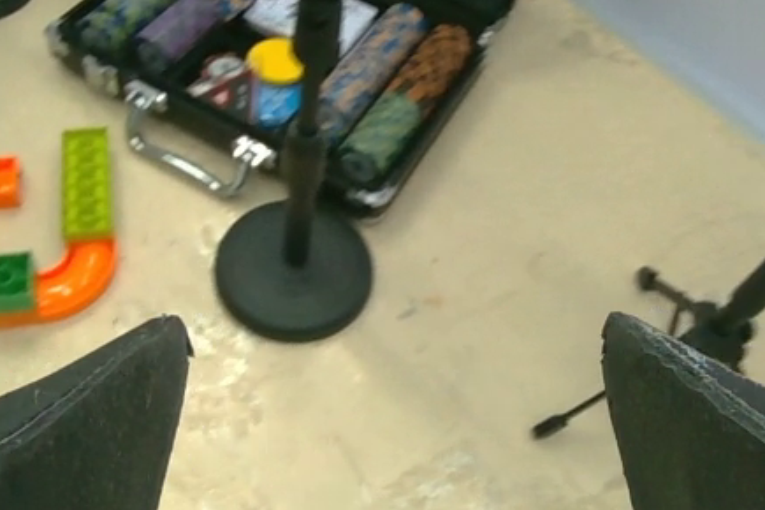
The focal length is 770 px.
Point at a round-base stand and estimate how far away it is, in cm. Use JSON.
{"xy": [294, 303], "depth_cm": 50.6}
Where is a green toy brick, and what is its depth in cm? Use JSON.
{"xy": [4, 271], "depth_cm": 46.4}
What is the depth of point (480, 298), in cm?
54.8
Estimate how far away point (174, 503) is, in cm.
44.0
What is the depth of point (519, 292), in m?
0.556
